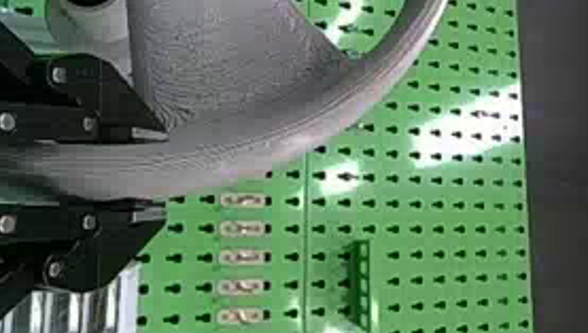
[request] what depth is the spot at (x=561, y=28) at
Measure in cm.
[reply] About 113.0 centimeters.
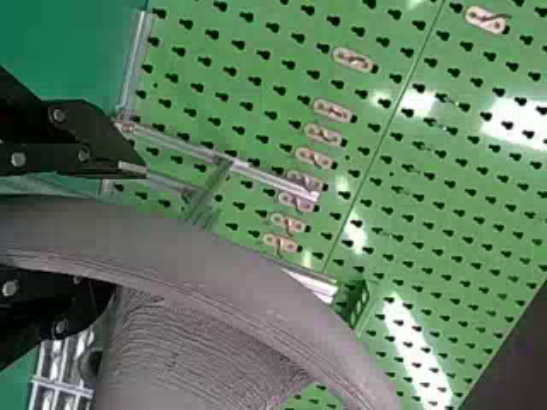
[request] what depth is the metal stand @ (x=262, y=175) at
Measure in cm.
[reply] About 74.8 centimeters.
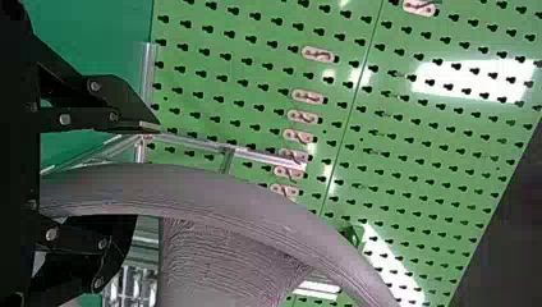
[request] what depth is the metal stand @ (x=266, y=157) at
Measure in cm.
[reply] About 69.6 centimeters.
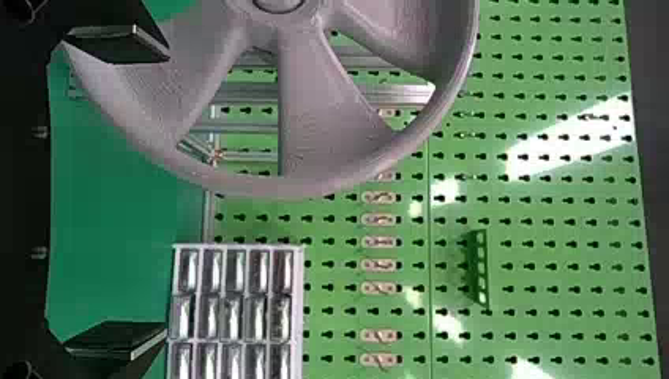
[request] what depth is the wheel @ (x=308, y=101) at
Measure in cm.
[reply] About 24.3 centimeters.
